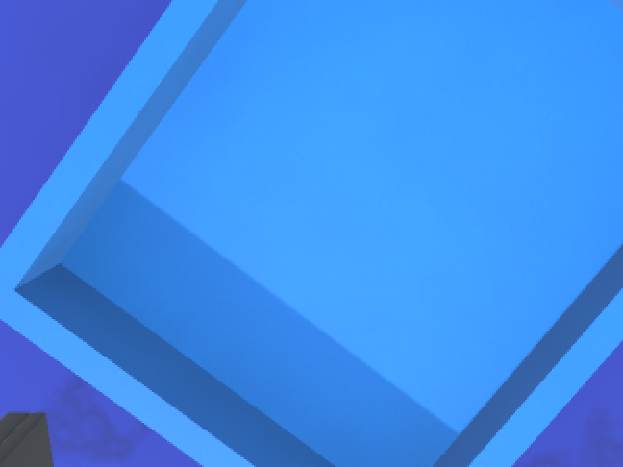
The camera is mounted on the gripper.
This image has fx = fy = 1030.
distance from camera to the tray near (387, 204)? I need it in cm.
About 24.0 cm.

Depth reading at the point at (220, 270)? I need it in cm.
About 25.0 cm.

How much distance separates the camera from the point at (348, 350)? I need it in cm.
About 24.9 cm.

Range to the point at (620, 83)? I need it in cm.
About 22.5 cm.

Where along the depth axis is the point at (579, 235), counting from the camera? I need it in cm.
About 23.4 cm.

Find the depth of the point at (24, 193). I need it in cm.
About 25.7 cm.

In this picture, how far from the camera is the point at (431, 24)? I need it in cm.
About 22.9 cm.

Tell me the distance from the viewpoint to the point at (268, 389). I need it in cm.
About 25.4 cm.

